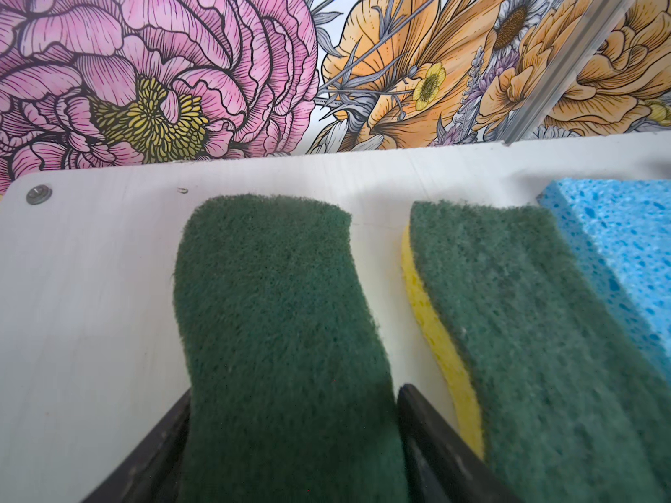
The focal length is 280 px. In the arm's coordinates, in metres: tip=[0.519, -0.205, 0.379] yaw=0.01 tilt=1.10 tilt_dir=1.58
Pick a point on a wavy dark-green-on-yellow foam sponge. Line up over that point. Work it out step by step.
Wavy dark-green-on-yellow foam sponge: at (590, 434)
Spot straight below the gripper: (300, 412)
Offset right in the image ≈ 0.086 m
Offset up in the image ≈ -0.008 m
Image right, in the arm's axes = (cos(yaw), sin(yaw)) = (cos(0.01), sin(0.01)) = (1.000, 0.010)
Image up, in the arm's axes = (-sin(yaw), cos(yaw)) = (-0.010, 1.000)
Move = offset right × image right + offset up × image up = 0.086 × (1.000, 0.010) + (-0.008) × (-0.010, 1.000) = (0.086, -0.007) m
Target = tip + move = (0.519, -0.205) + (0.086, -0.007) = (0.605, -0.212) m
Length of the move = √(0.086² + (-0.007)²) = 0.086 m
Lined up to begin with (within 0.02 m)? 0.086 ≥ 0.02, so no
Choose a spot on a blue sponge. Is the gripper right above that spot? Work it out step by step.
Blue sponge: at (638, 229)
Spot straight below the gripper: (300, 412)
Offset right in the image ≈ 0.163 m
Offset up in the image ≈ 0.069 m
Image right, in the arm's axes = (cos(yaw), sin(yaw)) = (cos(0.01), sin(0.01)) = (1.000, 0.010)
Image up, in the arm's axes = (-sin(yaw), cos(yaw)) = (-0.010, 1.000)
Move = offset right × image right + offset up × image up = 0.163 × (1.000, 0.010) + 0.069 × (-0.010, 1.000) = (0.162, 0.071) m
Target = tip + move = (0.519, -0.205) + (0.162, 0.071) = (0.681, -0.134) m
Length of the move = √(0.162² + 0.071²) = 0.177 m
Lined up (within 0.02 m)? 0.177 ≥ 0.02, so no
